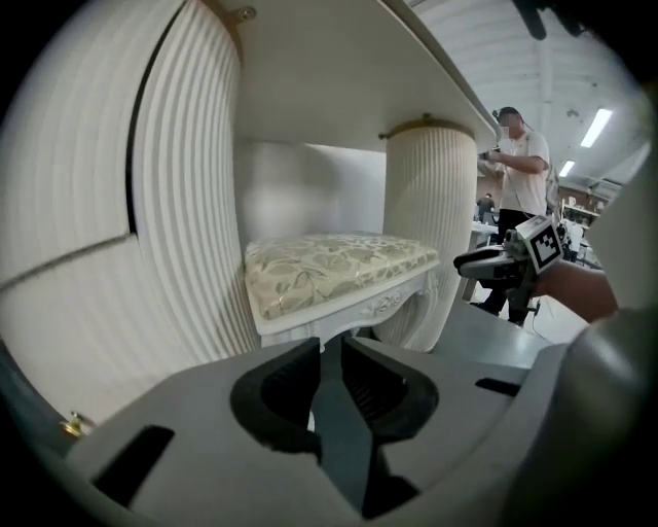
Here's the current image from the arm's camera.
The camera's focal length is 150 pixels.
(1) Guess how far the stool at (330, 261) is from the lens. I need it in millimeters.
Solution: 171 mm.
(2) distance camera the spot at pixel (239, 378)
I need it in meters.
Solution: 0.056 m.
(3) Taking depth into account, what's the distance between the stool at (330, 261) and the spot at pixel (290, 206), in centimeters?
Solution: 47.9 cm.
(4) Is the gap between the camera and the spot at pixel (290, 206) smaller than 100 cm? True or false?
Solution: True.
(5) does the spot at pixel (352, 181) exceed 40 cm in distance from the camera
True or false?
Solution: True.
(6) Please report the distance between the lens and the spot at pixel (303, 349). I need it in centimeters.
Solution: 8.8 cm.
